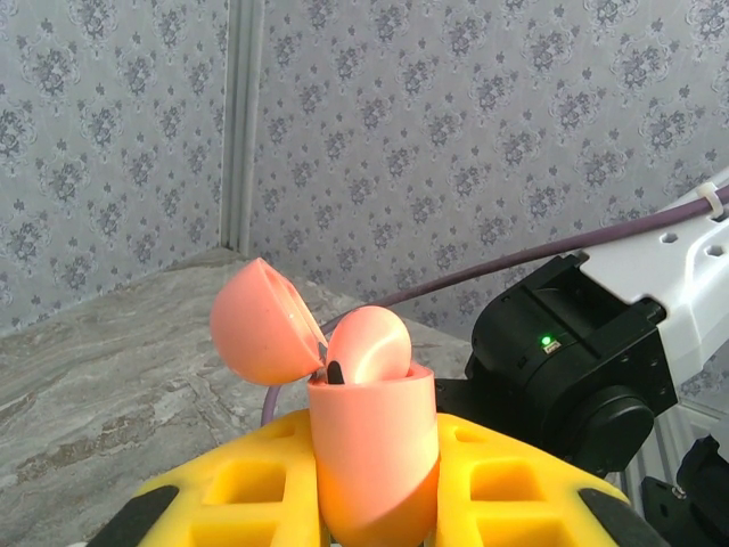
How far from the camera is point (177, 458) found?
42.2 cm

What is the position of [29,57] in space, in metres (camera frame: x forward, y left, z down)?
(0.488, 0.367, -0.238)

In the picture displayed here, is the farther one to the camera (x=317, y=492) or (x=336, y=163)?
(x=336, y=163)

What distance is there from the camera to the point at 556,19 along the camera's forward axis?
0.569m

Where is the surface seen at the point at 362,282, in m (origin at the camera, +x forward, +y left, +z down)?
(0.801, -0.001, 0.015)

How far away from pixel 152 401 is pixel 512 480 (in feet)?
1.608

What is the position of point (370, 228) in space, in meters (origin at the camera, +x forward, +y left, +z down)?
(0.760, -0.015, -0.077)

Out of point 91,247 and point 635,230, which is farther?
point 91,247

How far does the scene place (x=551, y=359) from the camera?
0.163 metres

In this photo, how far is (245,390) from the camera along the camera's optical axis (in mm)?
520

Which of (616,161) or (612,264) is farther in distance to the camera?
(616,161)

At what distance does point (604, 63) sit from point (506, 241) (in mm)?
260

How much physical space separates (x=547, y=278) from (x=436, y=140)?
0.516m

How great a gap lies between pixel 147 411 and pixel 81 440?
0.063 metres

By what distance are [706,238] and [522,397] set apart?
9.6 cm

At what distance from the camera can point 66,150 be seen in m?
0.555

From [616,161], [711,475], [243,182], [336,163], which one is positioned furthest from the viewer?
[243,182]

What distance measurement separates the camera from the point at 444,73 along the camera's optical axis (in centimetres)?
63.4

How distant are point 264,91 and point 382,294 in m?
0.401

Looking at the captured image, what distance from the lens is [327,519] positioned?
70mm

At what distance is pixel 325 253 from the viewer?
2.674ft

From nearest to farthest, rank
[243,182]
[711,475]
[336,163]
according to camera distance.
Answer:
[711,475], [336,163], [243,182]

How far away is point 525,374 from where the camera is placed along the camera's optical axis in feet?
0.541
